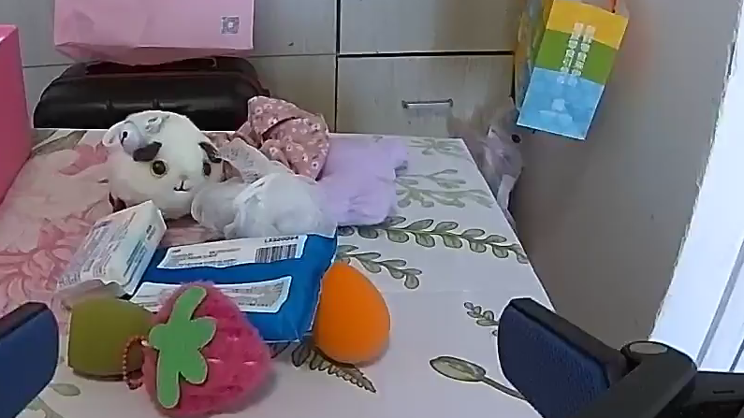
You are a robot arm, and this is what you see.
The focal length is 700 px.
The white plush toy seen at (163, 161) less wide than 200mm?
Yes

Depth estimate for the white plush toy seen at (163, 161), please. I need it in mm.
440mm

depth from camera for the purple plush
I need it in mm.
450mm

